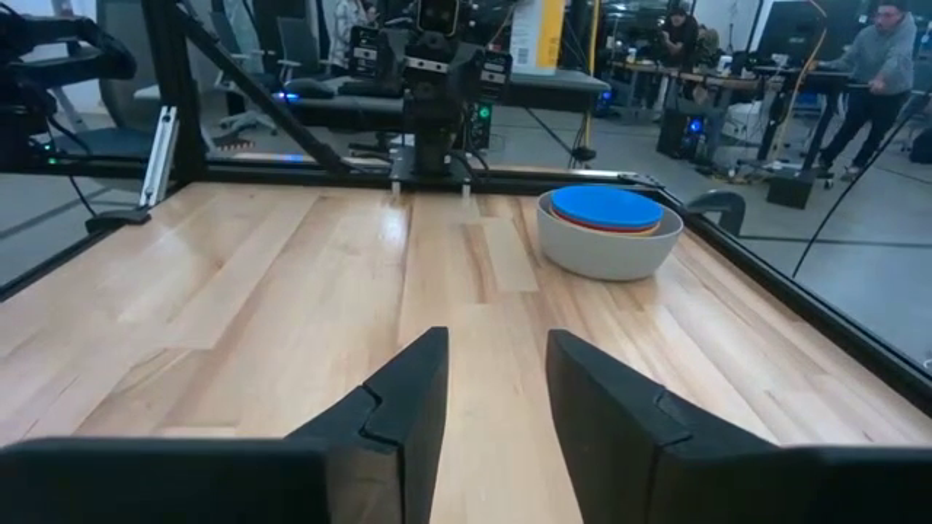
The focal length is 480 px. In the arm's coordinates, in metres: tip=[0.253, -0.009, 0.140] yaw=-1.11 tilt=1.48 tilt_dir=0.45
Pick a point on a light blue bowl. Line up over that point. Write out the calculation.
Light blue bowl: at (605, 204)
Spot straight below the gripper: below the image
Offset right in the image ≈ 0.153 m
Offset up in the image ≈ 0.407 m
Image right, in the arm's axes = (cos(yaw), sin(yaw)) = (cos(-1.11), sin(-1.11)) = (0.445, -0.896)
Image up, in the arm's axes = (-sin(yaw), cos(yaw)) = (0.896, 0.445)
Move = offset right × image right + offset up × image up = 0.153 × (0.445, -0.896) + 0.407 × (0.896, 0.445) = (0.433, 0.044) m
New position = tip + move = (0.253, -0.009) + (0.433, 0.044) = (0.686, 0.035) m
Distance to move = √(0.433² + 0.044²) = 0.435 m
Lined up to begin with (within 0.02 m)? 0.435 ≥ 0.02, so no
